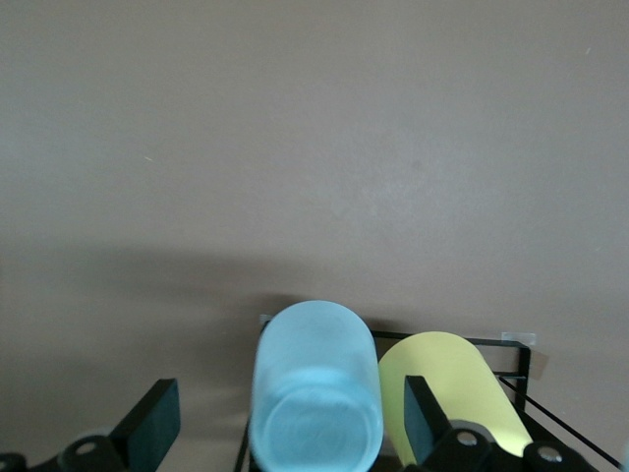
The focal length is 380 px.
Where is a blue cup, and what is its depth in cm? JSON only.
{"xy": [315, 398], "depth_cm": 16.5}
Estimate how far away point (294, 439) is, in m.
0.16
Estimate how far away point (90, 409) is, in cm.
31.5
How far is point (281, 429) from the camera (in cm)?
16.4
